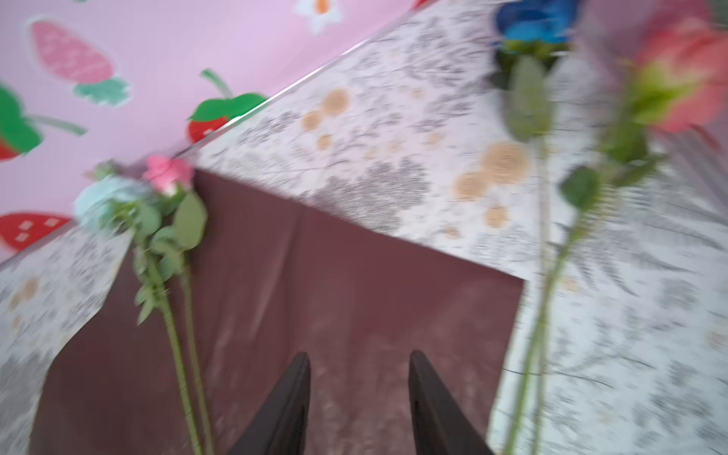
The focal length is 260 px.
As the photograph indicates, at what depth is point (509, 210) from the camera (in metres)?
0.257

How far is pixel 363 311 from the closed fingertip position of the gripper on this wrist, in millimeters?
185

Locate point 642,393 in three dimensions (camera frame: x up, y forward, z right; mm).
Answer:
(-127, 201, 223)

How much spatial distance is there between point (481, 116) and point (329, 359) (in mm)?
301

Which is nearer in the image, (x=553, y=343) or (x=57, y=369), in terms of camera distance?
(x=553, y=343)

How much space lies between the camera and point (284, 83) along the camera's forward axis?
389 mm

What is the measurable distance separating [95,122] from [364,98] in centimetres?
36.8

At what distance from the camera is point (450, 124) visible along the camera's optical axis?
0.295 metres

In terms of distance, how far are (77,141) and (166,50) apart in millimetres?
199

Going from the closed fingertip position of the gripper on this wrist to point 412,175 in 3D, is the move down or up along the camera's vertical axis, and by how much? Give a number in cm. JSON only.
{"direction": "up", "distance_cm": 10.0}

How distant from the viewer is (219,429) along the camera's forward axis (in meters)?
0.291

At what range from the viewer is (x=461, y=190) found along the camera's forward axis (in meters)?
0.275

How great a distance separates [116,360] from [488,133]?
0.553m

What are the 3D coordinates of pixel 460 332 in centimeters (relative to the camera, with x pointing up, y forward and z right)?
(-10.0, 24.5, 9.6)

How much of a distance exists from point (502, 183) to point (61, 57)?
0.493 meters

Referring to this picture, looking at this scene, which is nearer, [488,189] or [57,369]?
[488,189]

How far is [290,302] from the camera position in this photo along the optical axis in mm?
301

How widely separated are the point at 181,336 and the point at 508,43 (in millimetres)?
493

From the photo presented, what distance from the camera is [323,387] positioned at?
0.269 m

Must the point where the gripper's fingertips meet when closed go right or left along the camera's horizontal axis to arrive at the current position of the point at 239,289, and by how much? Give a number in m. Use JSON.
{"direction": "left", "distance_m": 0.151}

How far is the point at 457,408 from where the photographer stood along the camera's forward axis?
0.220ft

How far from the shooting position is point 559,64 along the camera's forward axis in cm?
27.4

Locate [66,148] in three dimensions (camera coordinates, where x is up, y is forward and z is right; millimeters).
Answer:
(97, 366, -421)

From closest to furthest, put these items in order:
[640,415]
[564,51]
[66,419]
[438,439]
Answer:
1. [438,439]
2. [640,415]
3. [564,51]
4. [66,419]

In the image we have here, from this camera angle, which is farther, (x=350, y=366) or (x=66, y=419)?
(x=66, y=419)

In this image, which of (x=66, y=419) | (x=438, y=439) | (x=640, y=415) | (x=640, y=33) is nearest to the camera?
(x=438, y=439)

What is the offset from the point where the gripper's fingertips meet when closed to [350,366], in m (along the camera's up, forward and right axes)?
(-0.091, 0.172, -0.009)
